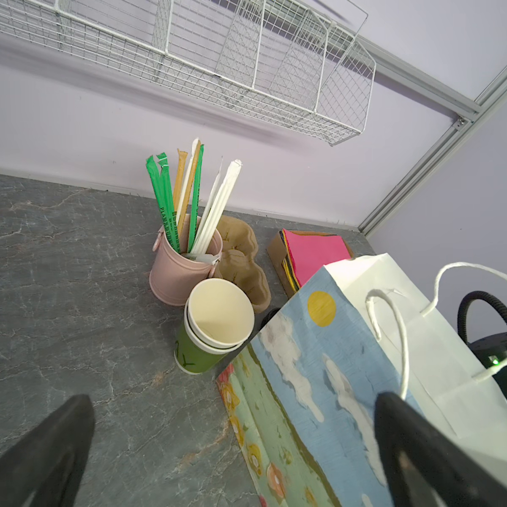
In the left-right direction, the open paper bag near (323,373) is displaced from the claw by 89 millimetres right.
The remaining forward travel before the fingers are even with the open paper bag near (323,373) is 124 millimetres.
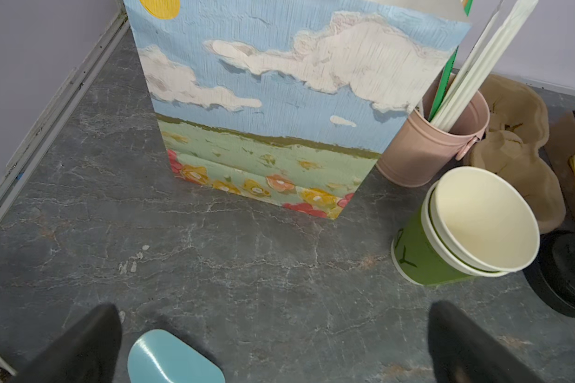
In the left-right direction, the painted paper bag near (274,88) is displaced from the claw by 9 millimetres right.
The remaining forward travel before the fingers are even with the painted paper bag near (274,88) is 165 millimetres.
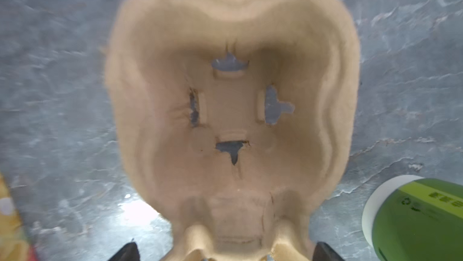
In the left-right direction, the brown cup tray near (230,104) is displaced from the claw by 5 millimetres right.
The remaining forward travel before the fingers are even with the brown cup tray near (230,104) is 60 millimetres.
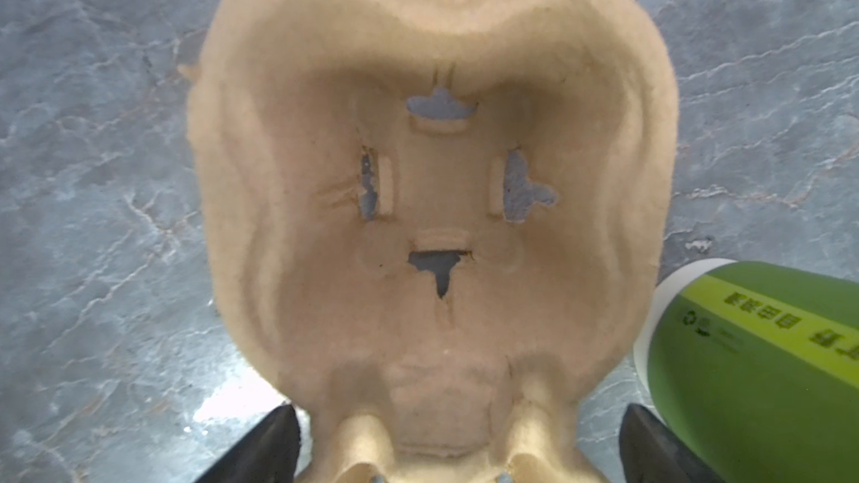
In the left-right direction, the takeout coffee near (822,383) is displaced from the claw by 73 millimetres right.
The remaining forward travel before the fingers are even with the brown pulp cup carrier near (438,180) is 51 millimetres.
